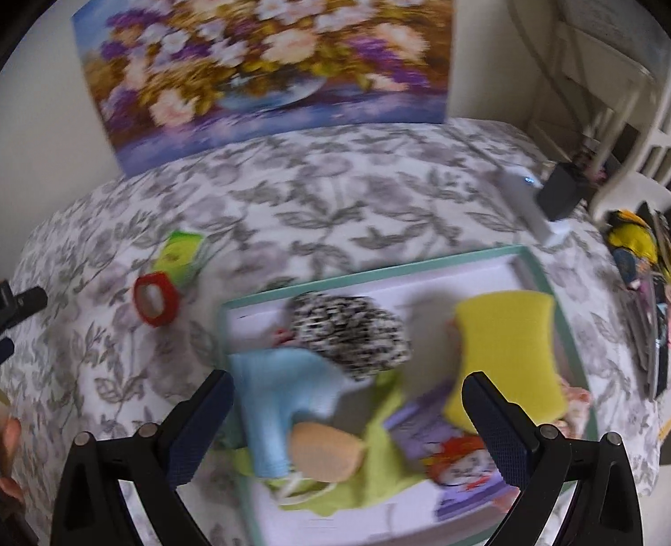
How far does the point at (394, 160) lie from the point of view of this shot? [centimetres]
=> 33.7 cm
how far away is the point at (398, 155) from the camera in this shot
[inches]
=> 13.4 in
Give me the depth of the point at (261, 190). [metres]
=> 0.310 m
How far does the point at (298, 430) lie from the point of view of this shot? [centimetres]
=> 15.1 cm
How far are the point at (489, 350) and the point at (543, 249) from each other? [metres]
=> 0.204 m
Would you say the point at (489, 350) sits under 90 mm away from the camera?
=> no
